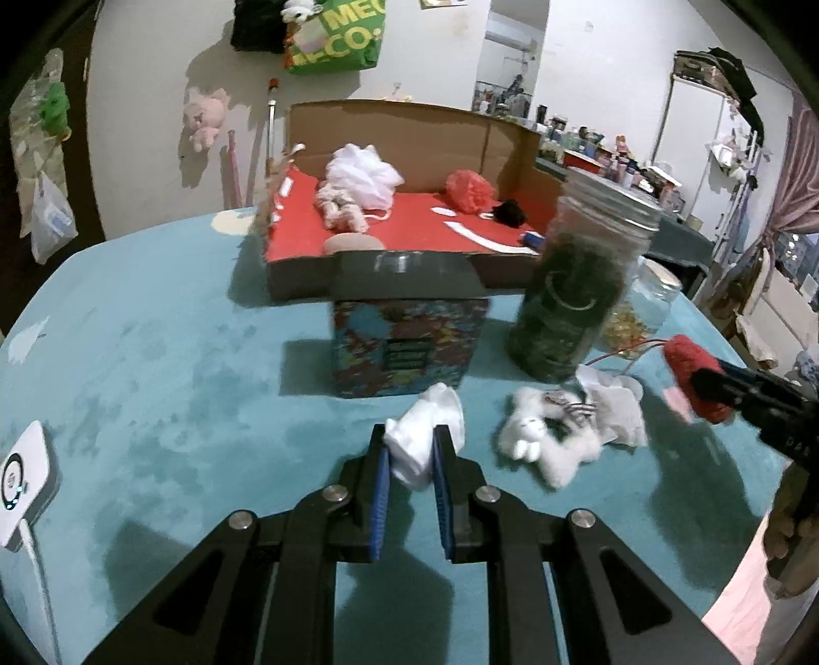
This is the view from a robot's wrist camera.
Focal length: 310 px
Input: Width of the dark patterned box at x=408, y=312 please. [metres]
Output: 0.064 metres
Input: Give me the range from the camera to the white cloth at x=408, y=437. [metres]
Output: 0.104 metres
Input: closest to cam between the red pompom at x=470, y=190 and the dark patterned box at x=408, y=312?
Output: The dark patterned box
